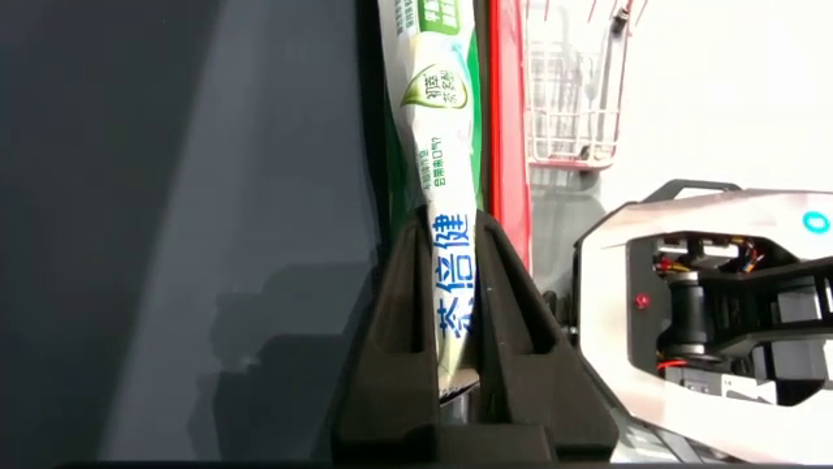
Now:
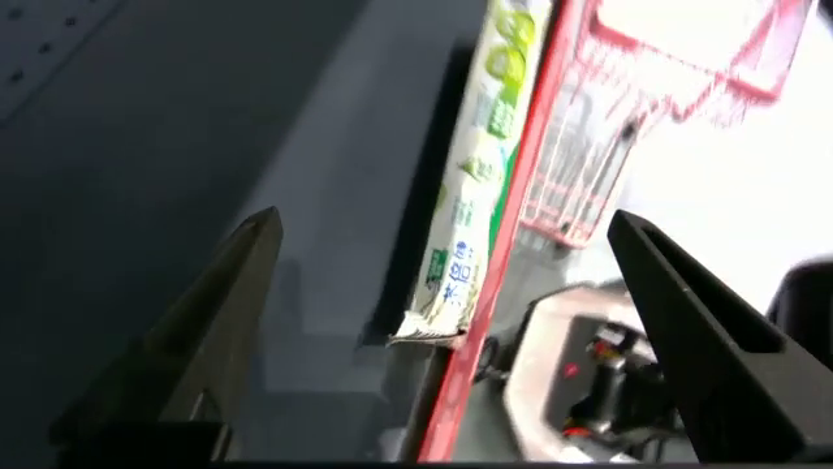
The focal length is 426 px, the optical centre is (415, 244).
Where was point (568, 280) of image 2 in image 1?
[606, 207]
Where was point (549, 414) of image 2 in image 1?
[637, 356]
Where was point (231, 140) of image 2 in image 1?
[120, 194]
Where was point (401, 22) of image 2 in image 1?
out of view
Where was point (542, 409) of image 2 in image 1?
[627, 353]
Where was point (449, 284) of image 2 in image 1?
[446, 294]
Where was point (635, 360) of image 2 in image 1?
[711, 263]
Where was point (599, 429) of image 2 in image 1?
[694, 351]
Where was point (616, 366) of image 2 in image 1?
[691, 278]
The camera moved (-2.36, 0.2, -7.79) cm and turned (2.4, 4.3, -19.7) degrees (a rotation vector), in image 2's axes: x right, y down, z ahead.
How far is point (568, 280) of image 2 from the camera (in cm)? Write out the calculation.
Same point in image 1: (606, 207)
Lens distortion: small
Corrected for the turn = (606, 207) rotated by (-2.4, -4.3, 19.7) degrees = (568, 285)
Parallax in y = 285 − 280 = 5 px, too small to triangulate
Estimated depth ≈ 121.2 cm
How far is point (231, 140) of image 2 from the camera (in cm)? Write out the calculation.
Same point in image 1: (120, 194)
Lens distortion: small
Corrected for the turn = (120, 194) rotated by (-2.4, -4.3, 19.7) degrees = (107, 103)
Parallax in x = 107 − 231 = -124 px
Pixels from centre = 107 − 415 = -308 px
Depth = (focal length × move right − pixels from centre × move ahead) ÷ parallax = (426 × (-2.36) − (-308) × (-7.79)) ÷ (-124) = (-1005.36 − 2399.32) ÷ (-124) = -3404.68 ÷ (-124) = 27.5 cm
